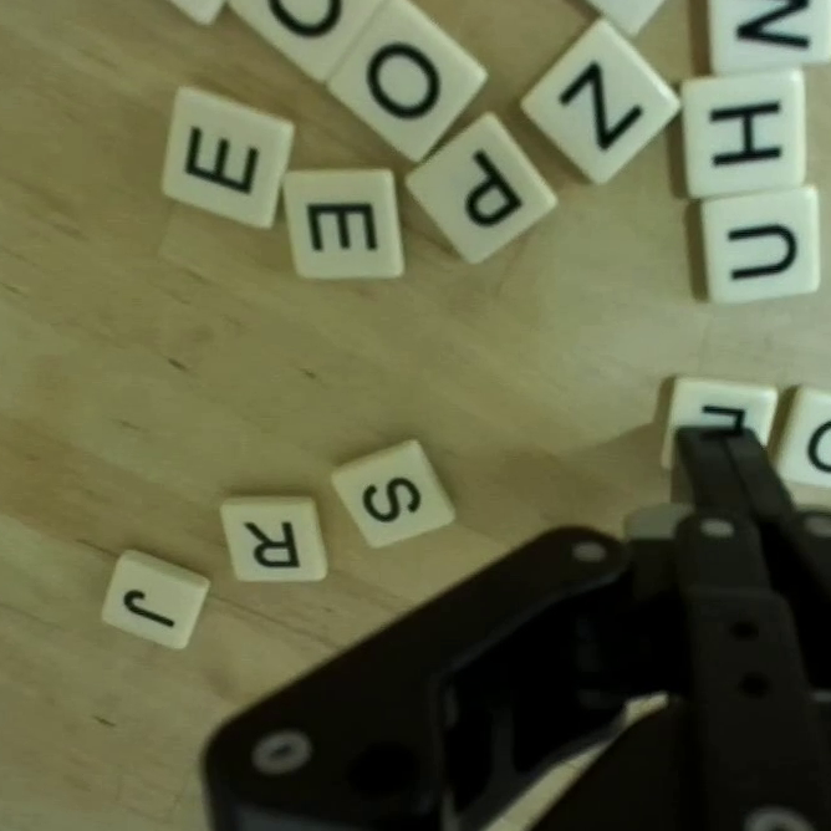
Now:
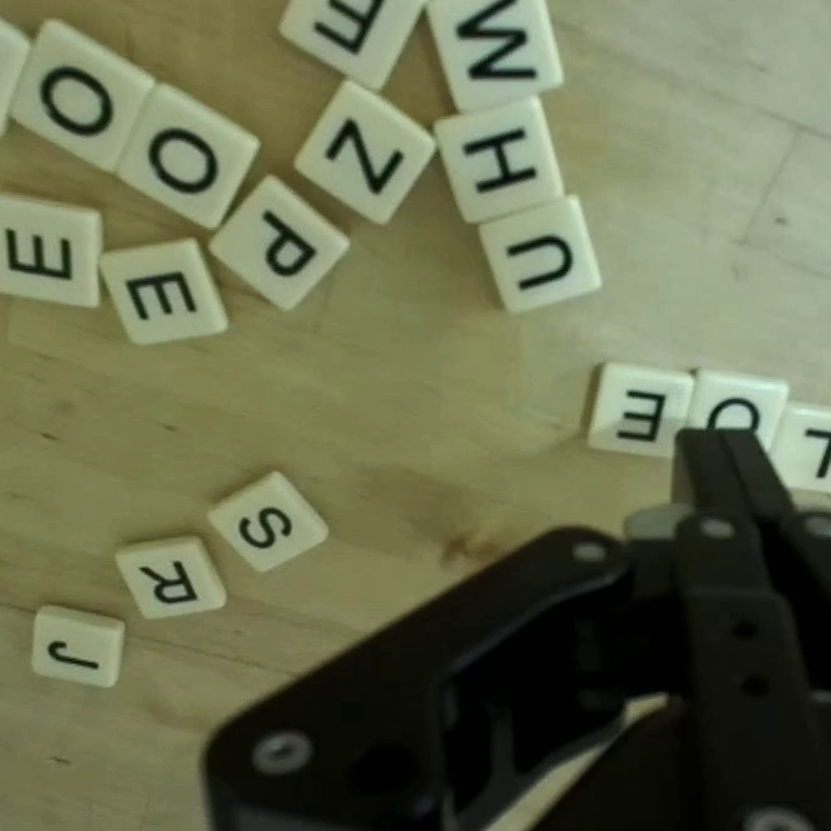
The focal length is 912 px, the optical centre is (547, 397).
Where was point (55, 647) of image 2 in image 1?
[131, 597]
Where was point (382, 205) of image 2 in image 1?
[606, 164]
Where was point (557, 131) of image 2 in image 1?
[812, 111]
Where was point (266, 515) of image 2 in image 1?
[396, 486]
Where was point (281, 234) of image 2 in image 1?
[489, 179]
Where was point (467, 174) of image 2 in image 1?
[706, 143]
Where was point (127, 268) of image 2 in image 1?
[312, 190]
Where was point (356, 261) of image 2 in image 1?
[558, 222]
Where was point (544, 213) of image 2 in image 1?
[778, 199]
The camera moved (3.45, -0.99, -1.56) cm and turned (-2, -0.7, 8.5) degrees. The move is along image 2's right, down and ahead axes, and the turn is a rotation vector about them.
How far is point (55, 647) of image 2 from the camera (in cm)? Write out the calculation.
In image 1: (131, 597)
Lens distortion: small
With the camera's turn undone = (131, 597) rotated by (2, 0.7, -8.5) degrees = (179, 621)
Shift in x = 179 - 55 = 124 px
Pixels from centre = 179 - 547 = -368 px
Depth = (focal length × move right - pixels from centre × move ahead) / shift = (912 × 3.45 - (-368) × (-1.56)) / 124 = (3146.4 - 574.08) / 124 = 2572.32 / 124 = 20.7 cm
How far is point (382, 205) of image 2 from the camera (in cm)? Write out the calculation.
In image 1: (606, 164)
Lens distortion: small
With the camera's turn undone = (606, 164) rotated by (2, 0.7, -8.5) degrees = (580, 123)
Shift in x = 580 - 382 = 198 px
Pixels from centre = 580 - 547 = 33 px
Depth = (focal length × move right - pixels from centre × move ahead) / shift = (912 × 3.45 - 33 × (-1.56)) / 198 = (3146.4 - (-51.48)) / 198 = 3197.88 / 198 = 16.2 cm
